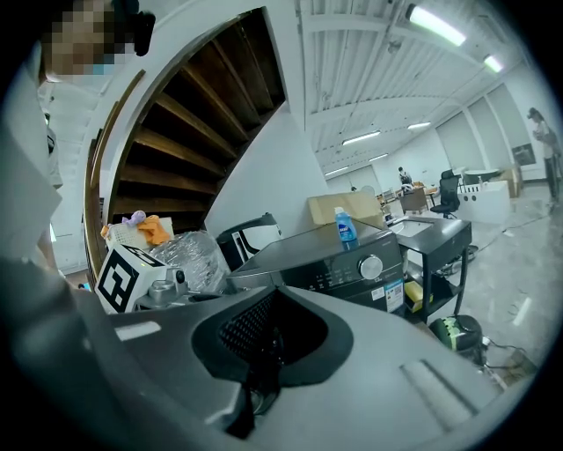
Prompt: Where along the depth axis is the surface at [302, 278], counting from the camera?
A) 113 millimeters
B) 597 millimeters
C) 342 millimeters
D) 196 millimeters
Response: C) 342 millimeters

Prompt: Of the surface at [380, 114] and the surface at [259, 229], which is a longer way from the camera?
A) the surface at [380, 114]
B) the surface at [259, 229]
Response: A) the surface at [380, 114]

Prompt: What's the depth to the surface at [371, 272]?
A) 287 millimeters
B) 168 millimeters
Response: A) 287 millimeters

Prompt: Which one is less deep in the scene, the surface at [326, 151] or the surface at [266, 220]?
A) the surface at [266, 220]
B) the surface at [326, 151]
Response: A) the surface at [266, 220]

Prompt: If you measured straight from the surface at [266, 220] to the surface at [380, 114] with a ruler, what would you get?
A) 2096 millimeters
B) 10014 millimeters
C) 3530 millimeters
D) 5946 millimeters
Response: C) 3530 millimeters

